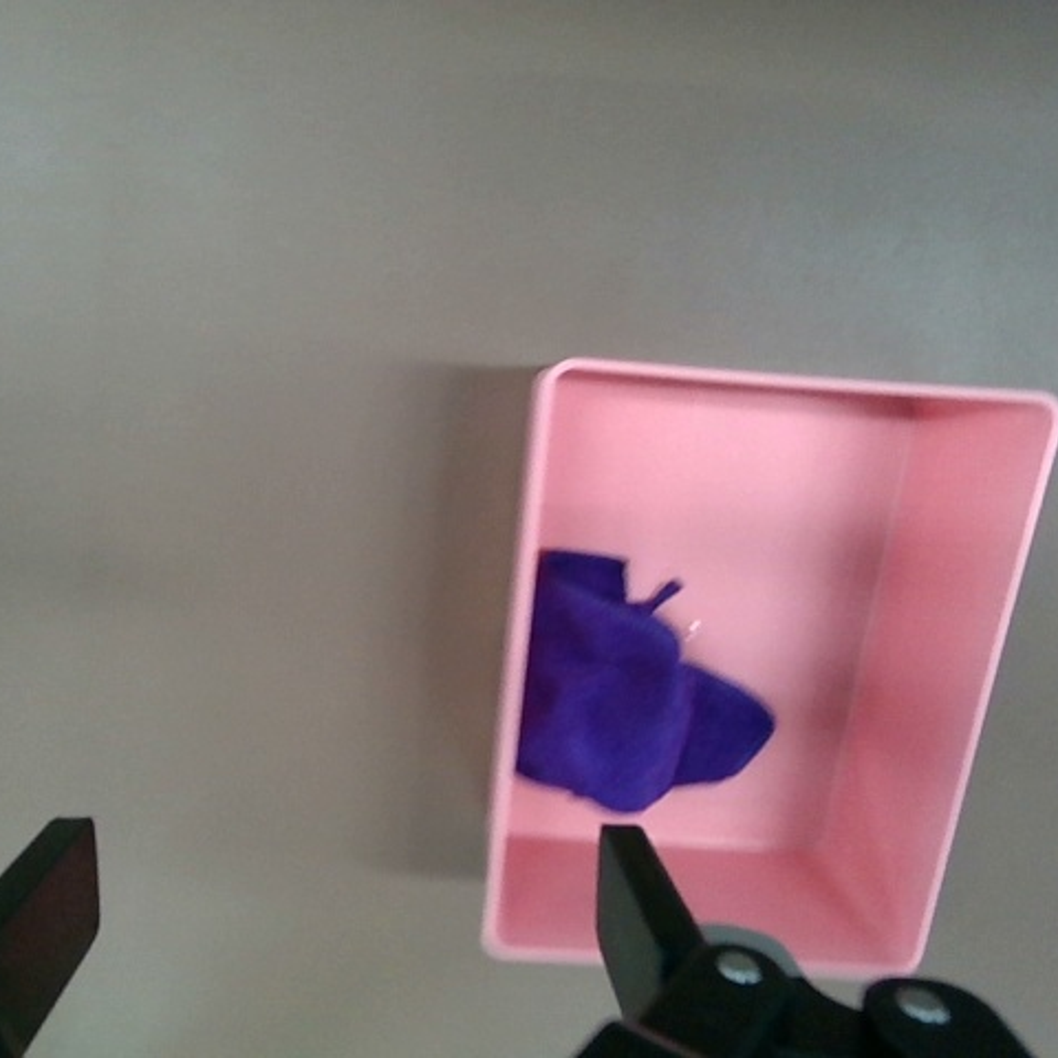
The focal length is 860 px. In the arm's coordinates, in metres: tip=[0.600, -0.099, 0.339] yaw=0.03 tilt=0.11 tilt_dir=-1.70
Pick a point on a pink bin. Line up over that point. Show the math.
Pink bin: at (840, 523)
Going straight down, the gripper lands at: (398, 502)
Error right in the picture ≈ 0.264 m
Error up in the picture ≈ -0.017 m
Picture right, in the arm's axes = (cos(yaw), sin(yaw)) = (cos(0.03), sin(0.03)) = (1.000, 0.030)
Picture up, in the arm's axes = (-sin(yaw), cos(yaw)) = (-0.030, 1.000)
Move = error right × picture right + error up × picture up = 0.264 × (1.000, 0.030) + (-0.017) × (-0.030, 1.000) = (0.265, -0.009) m
New position = tip + move = (0.600, -0.099) + (0.265, -0.009) = (0.865, -0.108) m
Distance to move = √(0.265² + (-0.009)²) = 0.265 m
Lined up before moving (within 0.02 m)? 0.265 ≥ 0.02, so no
